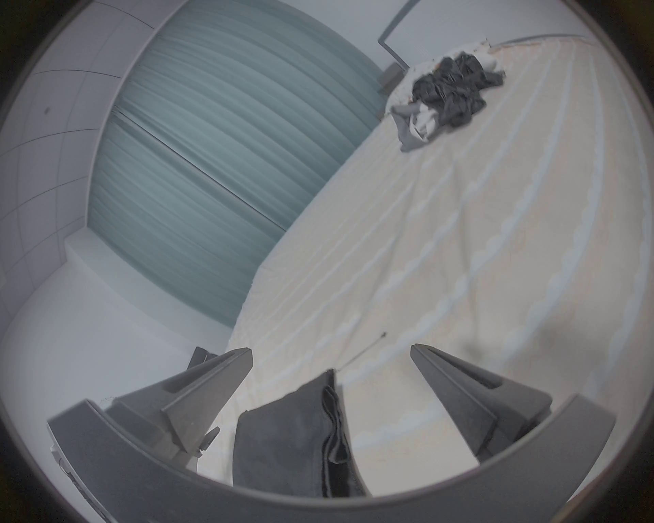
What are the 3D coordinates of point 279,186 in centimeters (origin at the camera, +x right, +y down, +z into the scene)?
(-40.9, -66.3, 144.2)

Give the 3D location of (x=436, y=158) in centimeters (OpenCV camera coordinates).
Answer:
(22.2, -20.8, 28.9)

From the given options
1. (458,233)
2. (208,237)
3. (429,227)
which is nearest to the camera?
(458,233)

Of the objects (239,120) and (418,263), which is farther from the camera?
(239,120)

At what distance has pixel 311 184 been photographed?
1.463 metres

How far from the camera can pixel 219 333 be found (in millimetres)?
2054

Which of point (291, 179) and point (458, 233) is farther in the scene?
point (291, 179)

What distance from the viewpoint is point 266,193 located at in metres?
1.459

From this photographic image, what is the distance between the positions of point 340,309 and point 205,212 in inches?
68.74

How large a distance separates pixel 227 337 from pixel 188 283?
34.57 inches

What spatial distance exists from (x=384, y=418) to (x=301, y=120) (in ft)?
5.553

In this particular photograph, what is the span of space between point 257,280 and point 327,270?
0.902m

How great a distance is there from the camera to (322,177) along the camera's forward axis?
1.443m

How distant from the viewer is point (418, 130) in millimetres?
342

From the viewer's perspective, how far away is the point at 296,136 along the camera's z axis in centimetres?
125.1

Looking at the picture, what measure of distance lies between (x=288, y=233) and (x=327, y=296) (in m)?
0.958

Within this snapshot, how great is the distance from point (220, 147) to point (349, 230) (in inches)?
59.69

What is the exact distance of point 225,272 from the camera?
1801 millimetres

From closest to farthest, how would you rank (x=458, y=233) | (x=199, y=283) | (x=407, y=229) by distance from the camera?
(x=458, y=233) → (x=407, y=229) → (x=199, y=283)

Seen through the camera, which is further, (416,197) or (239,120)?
(239,120)

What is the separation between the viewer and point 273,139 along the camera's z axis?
1.242 m

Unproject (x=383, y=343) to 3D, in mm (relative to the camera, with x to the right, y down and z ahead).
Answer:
(66, 94, 189)

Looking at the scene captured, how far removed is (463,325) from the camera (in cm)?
13.0
